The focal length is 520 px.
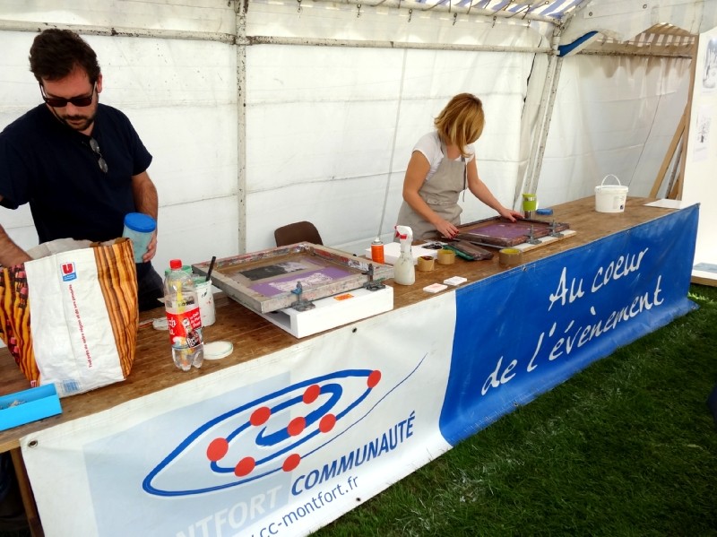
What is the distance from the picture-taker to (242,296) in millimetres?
1692

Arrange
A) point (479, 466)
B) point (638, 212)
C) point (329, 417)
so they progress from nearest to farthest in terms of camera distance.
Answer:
point (329, 417) < point (479, 466) < point (638, 212)

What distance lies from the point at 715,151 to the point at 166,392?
16.8 ft

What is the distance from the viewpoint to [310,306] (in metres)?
1.70

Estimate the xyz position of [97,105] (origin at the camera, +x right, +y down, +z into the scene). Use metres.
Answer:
(-0.90, -0.56, 1.80)

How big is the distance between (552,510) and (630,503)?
33cm

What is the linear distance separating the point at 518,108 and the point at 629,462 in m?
3.02

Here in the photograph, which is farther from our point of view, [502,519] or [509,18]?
[509,18]

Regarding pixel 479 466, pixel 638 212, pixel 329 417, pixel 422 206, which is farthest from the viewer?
pixel 638 212

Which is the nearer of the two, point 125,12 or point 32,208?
point 32,208

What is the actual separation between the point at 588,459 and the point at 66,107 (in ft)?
8.03

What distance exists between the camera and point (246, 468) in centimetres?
163

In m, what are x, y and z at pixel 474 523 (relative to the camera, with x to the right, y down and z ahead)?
(0.43, 0.94, 1.93)

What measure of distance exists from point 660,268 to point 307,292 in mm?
2814

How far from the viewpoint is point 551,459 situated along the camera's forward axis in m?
2.28

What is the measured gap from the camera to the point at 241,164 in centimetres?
305

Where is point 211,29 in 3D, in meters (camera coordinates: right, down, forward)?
(-0.76, -1.24, 2.71)

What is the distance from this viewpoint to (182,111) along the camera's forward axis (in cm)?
276

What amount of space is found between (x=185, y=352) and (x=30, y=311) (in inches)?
15.5

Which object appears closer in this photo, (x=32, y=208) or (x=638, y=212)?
(x=32, y=208)

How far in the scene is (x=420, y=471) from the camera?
2.21 m

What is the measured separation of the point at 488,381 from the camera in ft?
8.13

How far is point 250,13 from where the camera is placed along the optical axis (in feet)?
9.16
